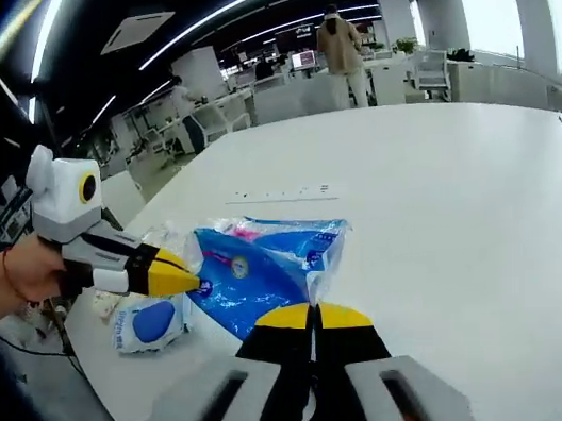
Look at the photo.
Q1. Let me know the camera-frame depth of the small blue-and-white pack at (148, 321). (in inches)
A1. about 12.2 in

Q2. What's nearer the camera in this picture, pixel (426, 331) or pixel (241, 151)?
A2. pixel (426, 331)

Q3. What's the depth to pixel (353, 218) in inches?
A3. about 14.3 in

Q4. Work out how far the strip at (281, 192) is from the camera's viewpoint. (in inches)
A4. about 19.7 in

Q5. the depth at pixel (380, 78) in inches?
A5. about 91.3 in

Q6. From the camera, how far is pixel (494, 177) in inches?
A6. about 11.6 in

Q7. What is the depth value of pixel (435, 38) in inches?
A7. about 119.7 in

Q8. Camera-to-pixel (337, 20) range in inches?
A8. about 67.8 in

